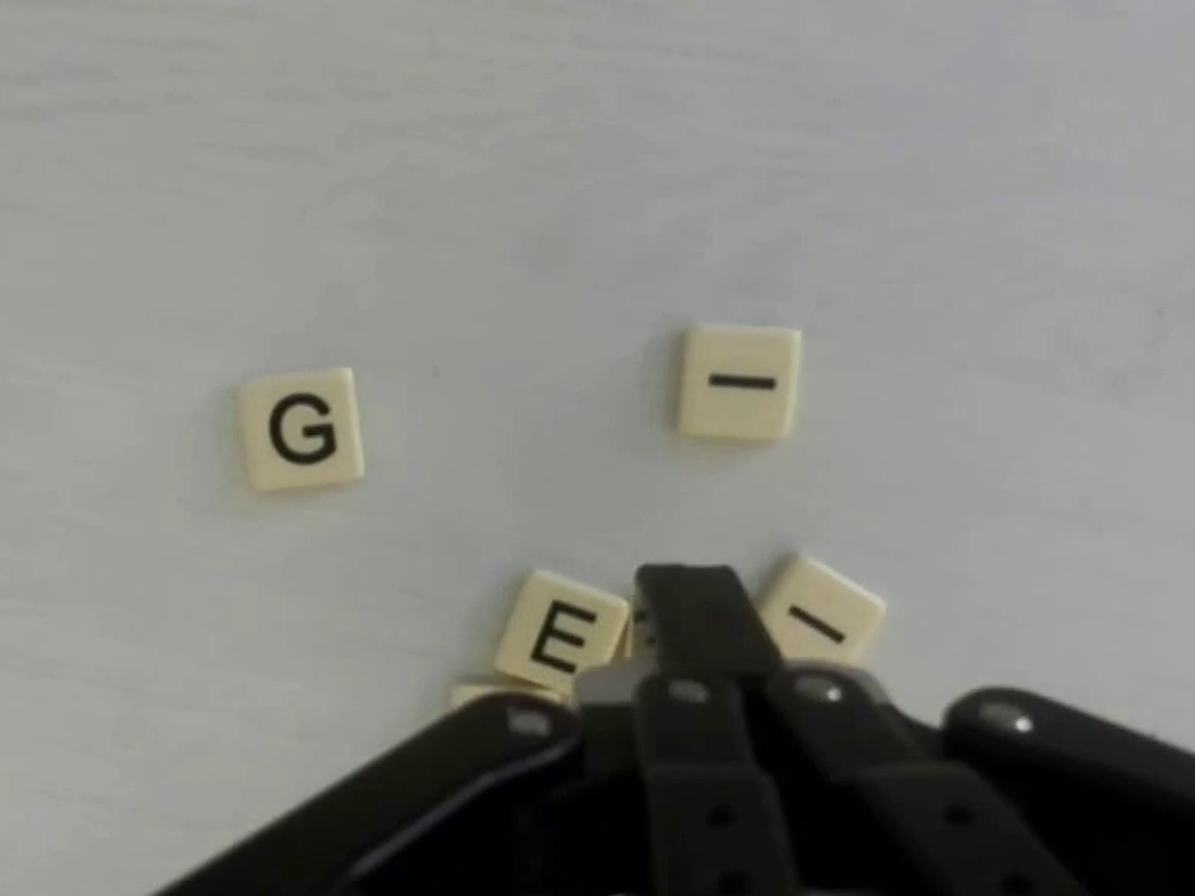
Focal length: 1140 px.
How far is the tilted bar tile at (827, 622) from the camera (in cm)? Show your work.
Physical size ≈ 2.1 cm
Opposite edges: (760, 589), (872, 644)
Size in pixels = sqrt((872 - 760)^2 + (644 - 589)^2) = 125 px
Distance from the camera = focal length * physical size / size in pixels = 1140 * 2.1 / 125 = 19.2 cm
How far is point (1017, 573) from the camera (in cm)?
19.8
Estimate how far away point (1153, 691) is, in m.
0.202
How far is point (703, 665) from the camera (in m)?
0.136
